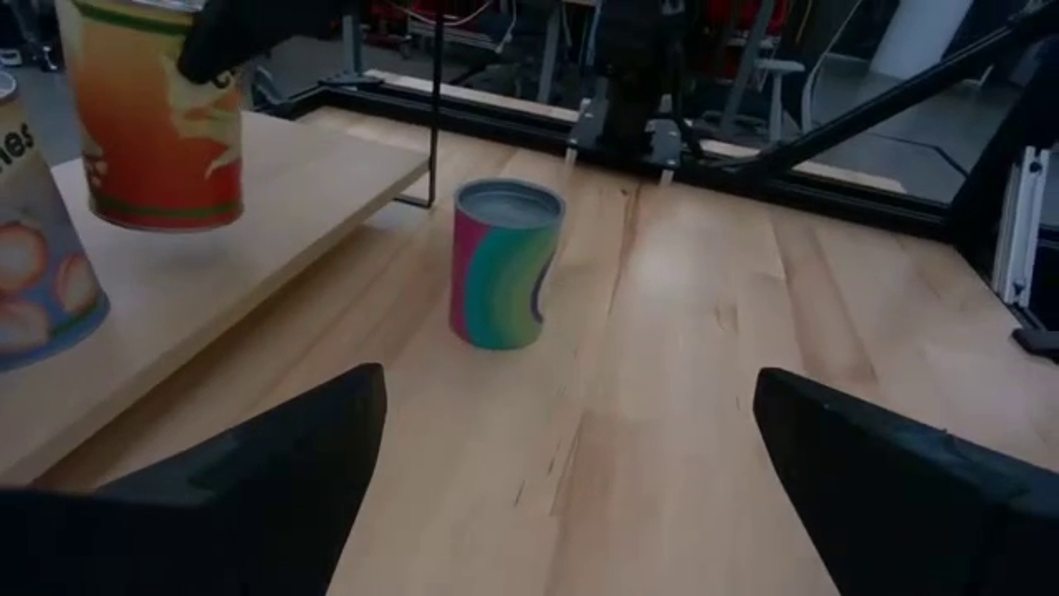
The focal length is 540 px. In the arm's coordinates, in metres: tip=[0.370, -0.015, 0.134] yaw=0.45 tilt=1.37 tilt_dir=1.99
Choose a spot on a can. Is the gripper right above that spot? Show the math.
Can: pixel (159, 121)
Going straight down, the gripper lands: below the image
Error right in the image ~ -0.172 m
Error up in the image ~ 0.153 m
Image right, in the arm's axes = (cos(yaw), sin(yaw)) = (cos(0.45), sin(0.45)) = (0.900, 0.435)
Image up, in the arm's axes = (-sin(yaw), cos(yaw)) = (-0.435, 0.900)
Move = error right * image right + error up * image up = -0.172 * (0.900, 0.435) + 0.153 * (-0.435, 0.900) = (-0.221, 0.063) m
Target = tip + move = (0.370, -0.015) + (-0.221, 0.063) = (0.149, 0.048) m
Length of the move = sqrt((-0.221)**2 + 0.063**2) = 0.230 m
Lined up (within 0.02 m)? 0.230 >= 0.02, so no
